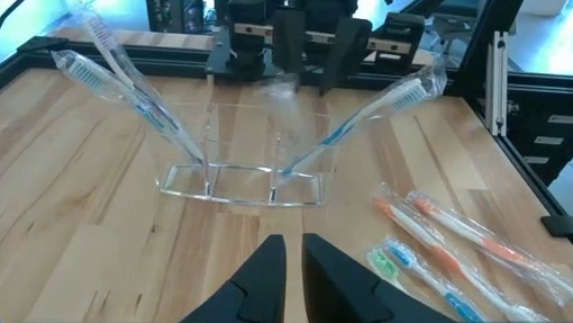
Measured from the camera, the surface at (163,206) is 36.7 cm away.
The surface at (378,131) lies at roughly 51.5 cm from the camera.
From the camera's viewpoint, the closer of the surface at (252,315) and the surface at (8,34) is the surface at (252,315).
The photo places the surface at (418,78) at a depth of 29.5 cm.
The surface at (517,226) sits 39.1 cm from the camera.
